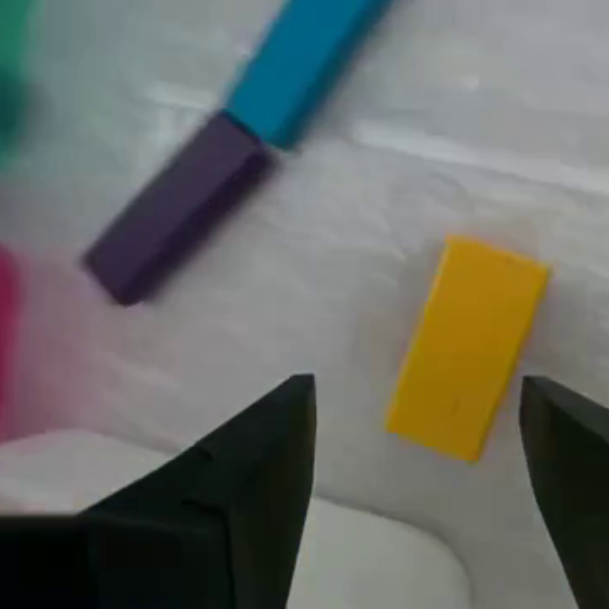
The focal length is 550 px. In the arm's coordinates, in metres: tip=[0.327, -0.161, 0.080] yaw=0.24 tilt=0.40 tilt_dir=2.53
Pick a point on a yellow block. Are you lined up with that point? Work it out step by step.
Yellow block: at (467, 345)
Going straight down, the gripper lands at: (454, 357)
Offset right in the image ≈ 0.004 m
Offset up in the image ≈ 0.003 m
Image right, in the arm's axes = (cos(yaw), sin(yaw)) = (cos(0.24), sin(0.24)) = (0.971, 0.238)
Image up, in the arm's axes = (-sin(yaw), cos(yaw)) = (-0.238, 0.971)
Move = offset right × image right + offset up × image up = 0.004 × (0.971, 0.238) + 0.003 × (-0.238, 0.971) = (0.003, 0.004) m
Target = tip + move = (0.327, -0.161) + (0.003, 0.004) = (0.330, -0.157) m
Distance to move = √(0.003² + 0.004²) = 0.005 m
Lined up (within 0.02 m)? 0.005 < 0.02, so yes
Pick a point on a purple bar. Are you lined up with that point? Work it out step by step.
Purple bar: at (176, 208)
Going straight down, the gripper lands at: (454, 357)
Offset right in the image ≈ -0.099 m
Offset up in the image ≈ 0.046 m
Image right, in the arm's axes = (cos(yaw), sin(yaw)) = (cos(0.24), sin(0.24)) = (0.971, 0.238)
Image up, in the arm's axes = (-sin(yaw), cos(yaw)) = (-0.238, 0.971)
Move = offset right × image right + offset up × image up = -0.099 × (0.971, 0.238) + 0.046 × (-0.238, 0.971) = (-0.107, 0.021) m
Target = tip + move = (0.327, -0.161) + (-0.107, 0.021) = (0.220, -0.140) m
Distance to move = √((-0.107)² + 0.021²) = 0.109 m
Lined up (within 0.02 m)? 0.109 ≥ 0.02, so no
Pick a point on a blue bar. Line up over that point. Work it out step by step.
Blue bar: at (305, 70)
Going straight down, the gripper lands at: (454, 357)
Offset right in the image ≈ -0.050 m
Offset up in the image ≈ 0.089 m
Image right, in the arm's axes = (cos(yaw), sin(yaw)) = (cos(0.24), sin(0.24)) = (0.971, 0.238)
Image up, in the arm's axes = (-sin(yaw), cos(yaw)) = (-0.238, 0.971)
Move = offset right × image right + offset up × image up = -0.050 × (0.971, 0.238) + 0.089 × (-0.238, 0.971) = (-0.070, 0.075) m
Target = tip + move = (0.327, -0.161) + (-0.070, 0.075) = (0.257, -0.086) m
Distance to move = √((-0.070)² + 0.075²) = 0.103 m
Already lined up (within 0.02 m)? 0.103 ≥ 0.02, so no
